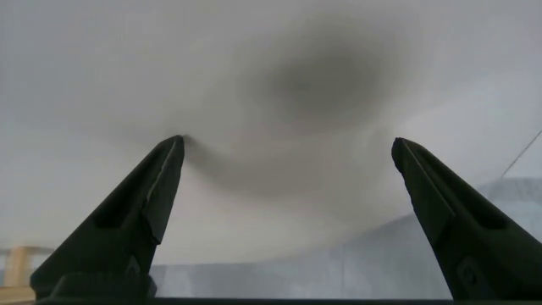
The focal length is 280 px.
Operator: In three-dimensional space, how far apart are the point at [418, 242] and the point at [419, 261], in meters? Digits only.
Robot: 0.036
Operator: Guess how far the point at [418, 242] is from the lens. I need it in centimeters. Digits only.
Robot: 56.3
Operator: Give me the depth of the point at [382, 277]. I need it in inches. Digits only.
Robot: 22.8
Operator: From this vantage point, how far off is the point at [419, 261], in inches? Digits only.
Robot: 21.8
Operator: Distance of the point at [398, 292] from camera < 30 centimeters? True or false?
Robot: false
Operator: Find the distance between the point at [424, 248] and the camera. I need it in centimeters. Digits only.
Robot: 55.5
